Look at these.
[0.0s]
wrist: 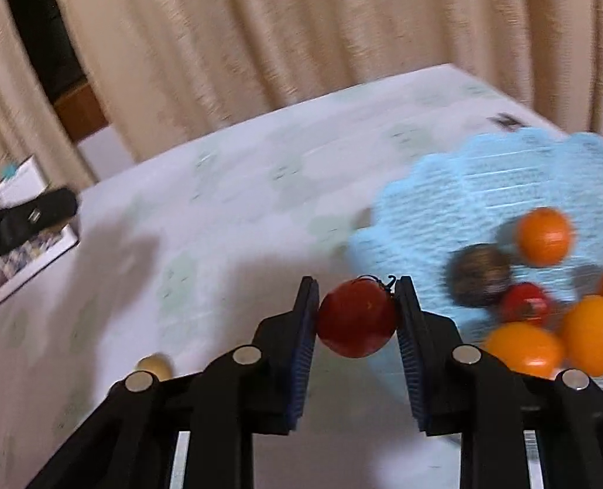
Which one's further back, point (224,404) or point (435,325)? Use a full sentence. Seen from the camera, of point (224,404) and point (435,325) the further one is point (435,325).
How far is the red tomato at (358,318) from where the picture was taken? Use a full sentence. Along the camera's viewing axis, the red tomato at (358,318) is 0.110 metres out.
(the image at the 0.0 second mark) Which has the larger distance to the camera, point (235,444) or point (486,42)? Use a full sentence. Looking at point (235,444) and point (486,42), the one further back is point (486,42).
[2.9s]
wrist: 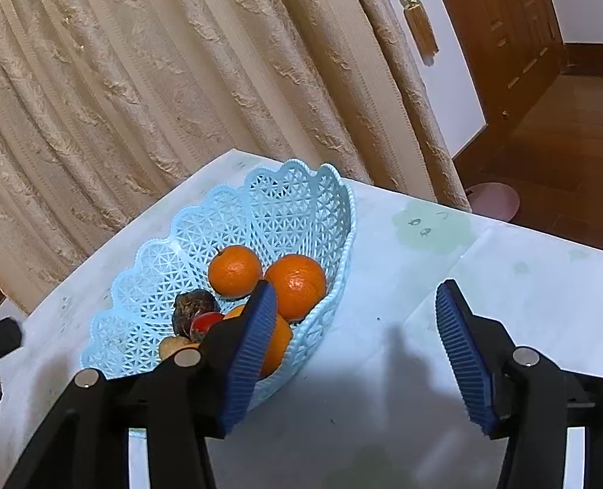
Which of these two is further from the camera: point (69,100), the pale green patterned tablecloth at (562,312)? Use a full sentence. When point (69,100) and the pale green patterned tablecloth at (562,312) are compared by camera distance, the farther is point (69,100).
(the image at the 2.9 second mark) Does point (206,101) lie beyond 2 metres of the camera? No
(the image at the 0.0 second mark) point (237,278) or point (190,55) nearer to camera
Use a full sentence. The nearer to the camera, of point (237,278) and point (190,55), is point (237,278).
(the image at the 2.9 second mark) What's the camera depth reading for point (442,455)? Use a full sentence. The range from the camera to point (442,455) is 0.117 metres.
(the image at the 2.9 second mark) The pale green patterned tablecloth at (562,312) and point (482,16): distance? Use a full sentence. The segment joining the pale green patterned tablecloth at (562,312) and point (482,16) has a length of 1.552 metres.
